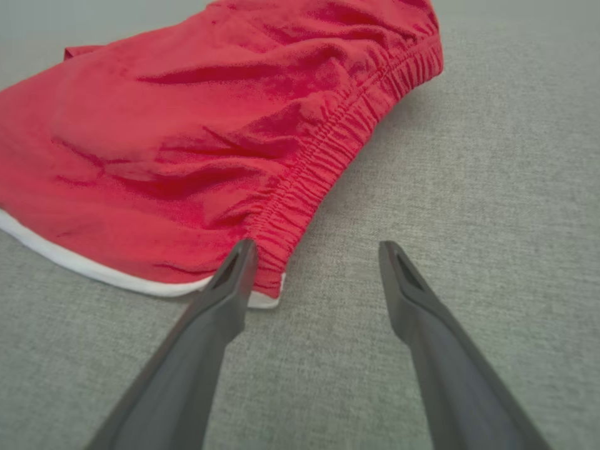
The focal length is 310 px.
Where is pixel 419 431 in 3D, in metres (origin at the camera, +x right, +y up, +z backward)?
(0.035, -0.061, -0.090)

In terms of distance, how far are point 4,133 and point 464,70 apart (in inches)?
11.01

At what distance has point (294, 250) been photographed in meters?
0.129

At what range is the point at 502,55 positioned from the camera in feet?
0.691

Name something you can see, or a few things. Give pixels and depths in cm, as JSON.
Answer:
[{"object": "gathered waistband", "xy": [338, 144], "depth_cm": 12.4}]

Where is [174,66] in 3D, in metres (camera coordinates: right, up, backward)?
(-0.062, 0.079, -0.152)

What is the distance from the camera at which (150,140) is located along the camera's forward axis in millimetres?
136

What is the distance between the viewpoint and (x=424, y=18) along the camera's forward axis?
5.44 inches

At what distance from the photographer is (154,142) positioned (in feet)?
0.442

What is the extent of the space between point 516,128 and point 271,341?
16.2cm

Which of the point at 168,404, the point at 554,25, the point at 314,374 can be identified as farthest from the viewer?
the point at 554,25

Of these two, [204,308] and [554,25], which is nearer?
[204,308]

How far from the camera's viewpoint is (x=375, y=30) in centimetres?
13.0

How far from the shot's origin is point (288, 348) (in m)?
0.108

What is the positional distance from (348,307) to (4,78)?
0.395 meters

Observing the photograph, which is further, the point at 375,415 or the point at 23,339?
the point at 23,339

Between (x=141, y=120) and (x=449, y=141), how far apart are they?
6.01 inches

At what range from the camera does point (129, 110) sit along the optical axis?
15.3 centimetres
